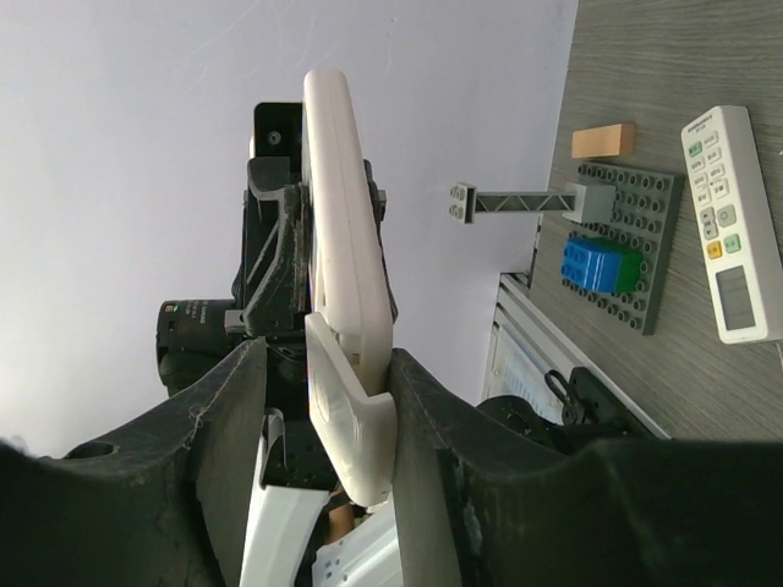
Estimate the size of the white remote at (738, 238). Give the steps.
Actual size ≈ 14.8 cm
Opposite edges: (712, 108), (759, 341)
Apparent size = √((759 − 712)² + (341 − 108)²) = 238 px
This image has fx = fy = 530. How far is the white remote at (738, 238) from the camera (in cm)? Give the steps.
Depth = focal length × actual size ÷ apparent size = 530 × 14.8 ÷ 238 = 33.0 cm
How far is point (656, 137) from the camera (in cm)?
41.2
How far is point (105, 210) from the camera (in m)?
0.64
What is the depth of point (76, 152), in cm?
60.4
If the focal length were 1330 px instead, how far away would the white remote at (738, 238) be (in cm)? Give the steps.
Depth = focal length × actual size ÷ apparent size = 1330 × 14.8 ÷ 238 = 82.7 cm
